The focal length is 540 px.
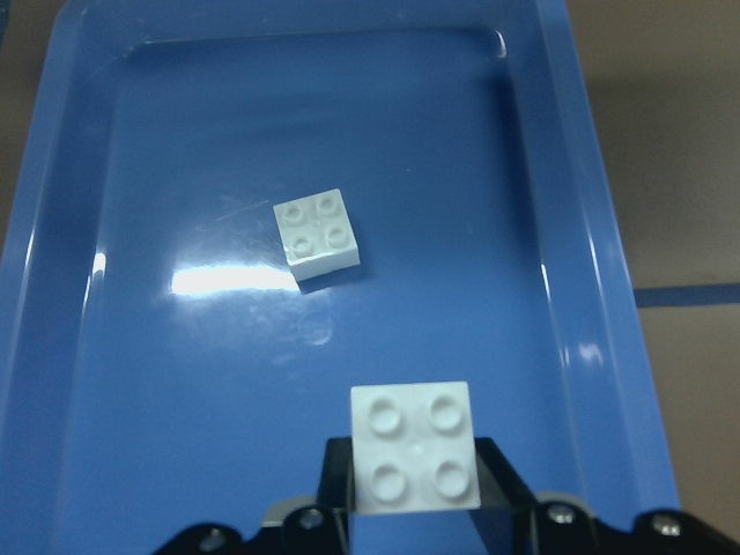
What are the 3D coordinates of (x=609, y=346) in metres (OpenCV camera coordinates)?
(0.094, 0.027, 0.212)

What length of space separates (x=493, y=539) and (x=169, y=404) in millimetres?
159

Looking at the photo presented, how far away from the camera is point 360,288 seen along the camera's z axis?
254mm

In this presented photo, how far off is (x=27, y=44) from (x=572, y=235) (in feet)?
1.064

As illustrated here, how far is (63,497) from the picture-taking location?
0.735 ft

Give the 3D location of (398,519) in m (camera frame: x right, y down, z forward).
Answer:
(0.011, 0.099, 0.219)

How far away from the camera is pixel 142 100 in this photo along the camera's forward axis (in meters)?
0.295

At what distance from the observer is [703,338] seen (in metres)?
0.244

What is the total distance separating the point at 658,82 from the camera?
0.295m

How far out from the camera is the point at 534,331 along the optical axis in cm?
24.5

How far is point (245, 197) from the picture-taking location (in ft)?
0.896

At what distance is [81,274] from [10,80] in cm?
14.0

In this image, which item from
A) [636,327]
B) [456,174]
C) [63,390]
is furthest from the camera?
[456,174]

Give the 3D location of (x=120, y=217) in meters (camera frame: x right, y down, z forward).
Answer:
(-0.126, -0.030, 0.270)

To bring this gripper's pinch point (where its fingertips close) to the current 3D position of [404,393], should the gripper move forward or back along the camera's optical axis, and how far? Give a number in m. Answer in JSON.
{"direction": "back", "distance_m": 0.018}

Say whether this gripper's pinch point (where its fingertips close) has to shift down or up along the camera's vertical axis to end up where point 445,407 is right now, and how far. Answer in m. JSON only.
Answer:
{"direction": "up", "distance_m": 0.023}

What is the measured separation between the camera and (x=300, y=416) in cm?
23.4

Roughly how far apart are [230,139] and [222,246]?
62 mm

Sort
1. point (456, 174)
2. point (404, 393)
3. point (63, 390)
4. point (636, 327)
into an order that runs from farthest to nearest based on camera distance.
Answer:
point (456, 174)
point (63, 390)
point (636, 327)
point (404, 393)

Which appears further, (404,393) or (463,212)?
(463,212)

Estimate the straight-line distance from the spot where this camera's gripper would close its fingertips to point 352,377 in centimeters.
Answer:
8.3

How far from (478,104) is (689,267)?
134mm

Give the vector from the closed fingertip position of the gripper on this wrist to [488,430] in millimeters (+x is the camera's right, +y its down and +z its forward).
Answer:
(38, 8, 70)

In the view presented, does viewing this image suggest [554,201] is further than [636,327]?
Yes

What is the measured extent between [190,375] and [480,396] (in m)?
0.129

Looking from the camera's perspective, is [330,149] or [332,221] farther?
[330,149]

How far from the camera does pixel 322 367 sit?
0.241 metres
